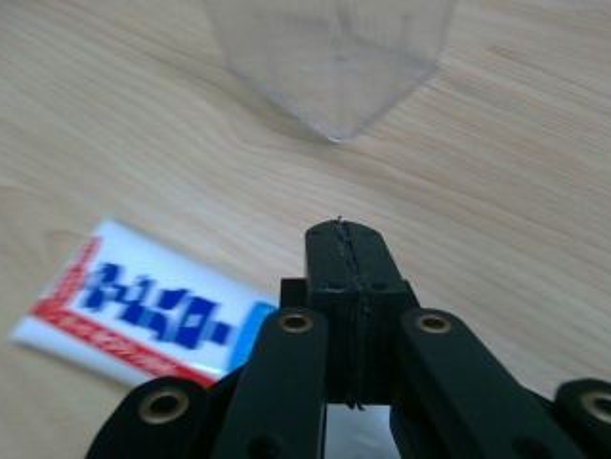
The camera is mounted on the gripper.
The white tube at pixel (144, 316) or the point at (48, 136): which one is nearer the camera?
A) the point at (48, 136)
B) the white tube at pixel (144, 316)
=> B
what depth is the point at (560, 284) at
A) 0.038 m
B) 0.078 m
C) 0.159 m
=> C
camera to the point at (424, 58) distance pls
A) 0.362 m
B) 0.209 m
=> B
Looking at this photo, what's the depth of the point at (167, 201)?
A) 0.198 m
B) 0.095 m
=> A
